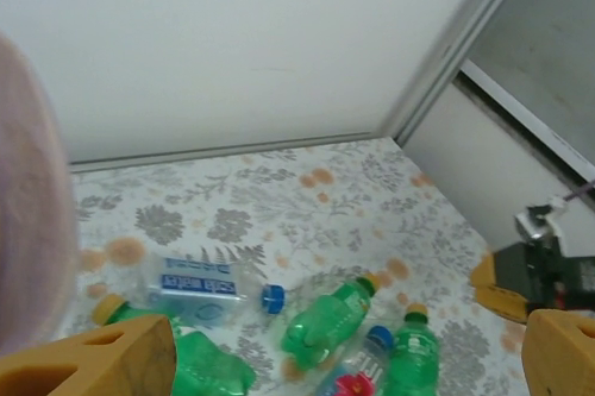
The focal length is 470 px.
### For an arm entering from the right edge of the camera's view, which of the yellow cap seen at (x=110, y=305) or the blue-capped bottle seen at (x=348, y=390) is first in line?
the blue-capped bottle

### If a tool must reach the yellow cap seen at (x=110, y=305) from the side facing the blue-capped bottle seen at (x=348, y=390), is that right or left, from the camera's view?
right

